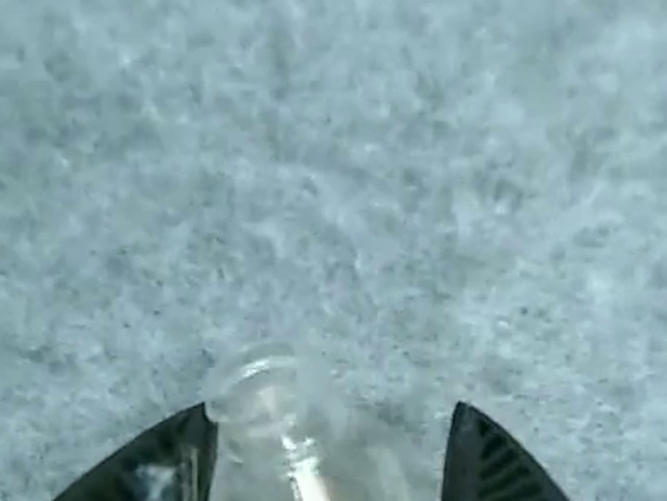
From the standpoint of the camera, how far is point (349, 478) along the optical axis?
136 millimetres

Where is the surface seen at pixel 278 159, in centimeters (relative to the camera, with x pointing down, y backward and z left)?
(-1.4, -11.6, 0.8)

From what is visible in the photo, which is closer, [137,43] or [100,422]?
[137,43]

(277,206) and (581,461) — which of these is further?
(581,461)

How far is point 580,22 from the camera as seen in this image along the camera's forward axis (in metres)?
0.11

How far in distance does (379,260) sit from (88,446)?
6.8 cm

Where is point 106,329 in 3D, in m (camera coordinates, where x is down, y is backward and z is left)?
(0.014, -0.130, 0.040)

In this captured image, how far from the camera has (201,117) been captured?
0.11 meters

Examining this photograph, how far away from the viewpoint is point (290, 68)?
110 millimetres

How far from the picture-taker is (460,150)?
4.51 inches

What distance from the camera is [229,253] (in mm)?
123

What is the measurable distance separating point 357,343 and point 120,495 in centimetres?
4.8

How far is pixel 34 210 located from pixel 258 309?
4.0cm

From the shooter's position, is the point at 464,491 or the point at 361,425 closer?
the point at 464,491

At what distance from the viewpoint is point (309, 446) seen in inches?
5.26

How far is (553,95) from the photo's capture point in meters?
0.11

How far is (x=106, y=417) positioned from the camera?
0.14 m

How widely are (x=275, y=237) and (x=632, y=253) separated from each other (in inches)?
2.18

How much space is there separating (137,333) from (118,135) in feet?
0.12

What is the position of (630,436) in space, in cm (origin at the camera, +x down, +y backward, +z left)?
(3.3, -13.6, -5.2)

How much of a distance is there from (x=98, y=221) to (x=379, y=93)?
49 millimetres
